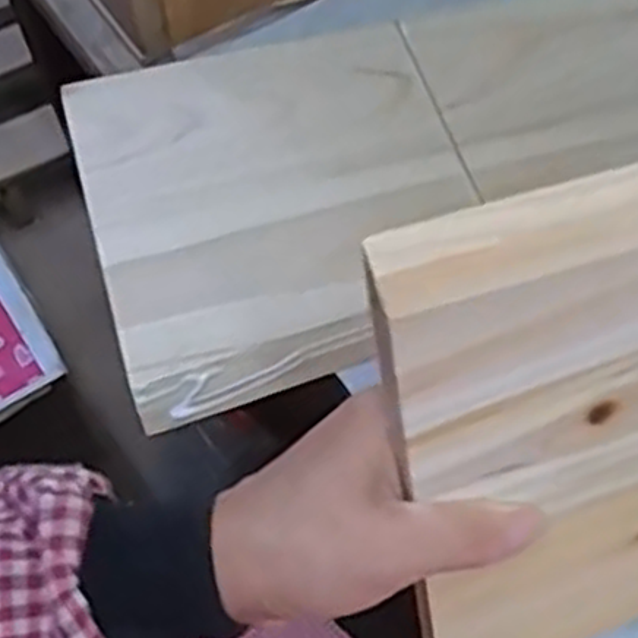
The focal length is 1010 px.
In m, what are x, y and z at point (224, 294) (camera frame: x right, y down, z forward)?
(-0.049, -0.012, 0.524)

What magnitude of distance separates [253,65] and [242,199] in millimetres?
93

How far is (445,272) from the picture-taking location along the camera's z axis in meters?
0.294

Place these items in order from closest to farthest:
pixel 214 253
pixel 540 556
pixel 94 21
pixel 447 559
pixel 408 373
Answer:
pixel 408 373 → pixel 447 559 → pixel 540 556 → pixel 214 253 → pixel 94 21

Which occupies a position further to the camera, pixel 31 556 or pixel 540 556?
pixel 540 556

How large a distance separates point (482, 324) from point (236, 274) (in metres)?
0.246

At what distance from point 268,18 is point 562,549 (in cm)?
40.2

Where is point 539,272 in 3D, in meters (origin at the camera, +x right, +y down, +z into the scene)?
(0.065, -0.014, 0.299)

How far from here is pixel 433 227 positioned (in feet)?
0.969

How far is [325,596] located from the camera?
33.2 centimetres

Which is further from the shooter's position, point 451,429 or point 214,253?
point 214,253

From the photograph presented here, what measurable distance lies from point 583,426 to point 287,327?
0.662 ft

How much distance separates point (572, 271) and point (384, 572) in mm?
114

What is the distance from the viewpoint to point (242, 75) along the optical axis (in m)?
0.591

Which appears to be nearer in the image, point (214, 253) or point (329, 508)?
point (329, 508)

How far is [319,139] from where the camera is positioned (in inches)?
22.26

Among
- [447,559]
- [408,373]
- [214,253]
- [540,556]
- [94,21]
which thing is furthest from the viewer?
[94,21]

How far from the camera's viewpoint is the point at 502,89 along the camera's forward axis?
0.585 metres

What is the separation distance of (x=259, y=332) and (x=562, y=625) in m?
0.203

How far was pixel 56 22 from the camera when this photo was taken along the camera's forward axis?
2.210ft

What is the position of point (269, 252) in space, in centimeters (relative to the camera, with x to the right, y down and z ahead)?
(-2.6, -3.5, 53.4)

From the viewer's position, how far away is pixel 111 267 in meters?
0.530

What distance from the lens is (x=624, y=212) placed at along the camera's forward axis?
304 mm
